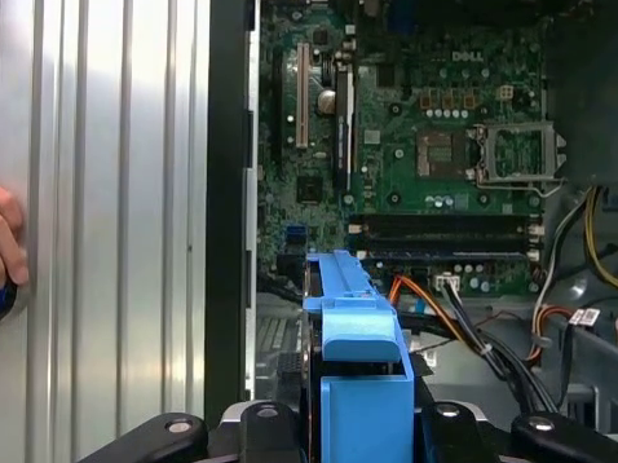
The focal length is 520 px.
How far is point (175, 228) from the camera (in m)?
0.449
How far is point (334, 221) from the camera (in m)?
0.429
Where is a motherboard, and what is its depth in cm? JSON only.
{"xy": [409, 145], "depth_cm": 43.1}
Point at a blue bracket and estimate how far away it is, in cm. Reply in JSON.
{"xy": [365, 408], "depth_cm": 11.5}
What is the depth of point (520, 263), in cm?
42.8
